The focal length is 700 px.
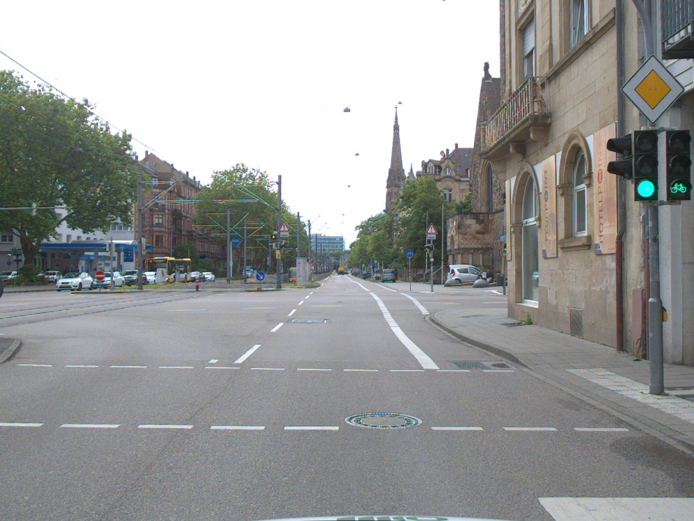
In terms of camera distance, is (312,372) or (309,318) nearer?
(312,372)

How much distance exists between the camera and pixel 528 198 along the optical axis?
63.6ft

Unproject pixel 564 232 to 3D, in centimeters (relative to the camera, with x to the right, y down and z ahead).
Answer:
(475, -59, 1521)

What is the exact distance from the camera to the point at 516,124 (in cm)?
1749

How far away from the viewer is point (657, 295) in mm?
11213

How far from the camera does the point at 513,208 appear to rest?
64.4 ft

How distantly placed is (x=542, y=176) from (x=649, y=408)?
9805 millimetres

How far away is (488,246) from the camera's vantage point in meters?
70.6

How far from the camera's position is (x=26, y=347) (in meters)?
13.2

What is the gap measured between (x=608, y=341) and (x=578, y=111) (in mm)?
4579

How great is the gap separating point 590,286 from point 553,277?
7.41ft

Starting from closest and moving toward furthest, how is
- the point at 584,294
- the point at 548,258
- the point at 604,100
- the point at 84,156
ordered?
the point at 604,100 → the point at 584,294 → the point at 548,258 → the point at 84,156

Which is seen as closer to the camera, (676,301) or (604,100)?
(676,301)

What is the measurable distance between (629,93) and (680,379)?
373 cm

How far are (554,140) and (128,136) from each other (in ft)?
230

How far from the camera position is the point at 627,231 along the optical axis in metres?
11.9

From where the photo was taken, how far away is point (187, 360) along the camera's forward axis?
1149 centimetres

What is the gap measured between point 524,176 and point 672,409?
12.0 meters

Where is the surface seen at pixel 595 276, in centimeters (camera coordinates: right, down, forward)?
(478, 30, 1341)

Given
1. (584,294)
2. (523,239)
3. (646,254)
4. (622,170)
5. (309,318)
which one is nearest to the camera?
(622,170)

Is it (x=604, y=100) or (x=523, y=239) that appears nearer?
(x=604, y=100)

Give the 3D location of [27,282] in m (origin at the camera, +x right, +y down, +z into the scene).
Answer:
(-30.90, 2.00, 68.11)

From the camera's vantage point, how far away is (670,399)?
8161mm
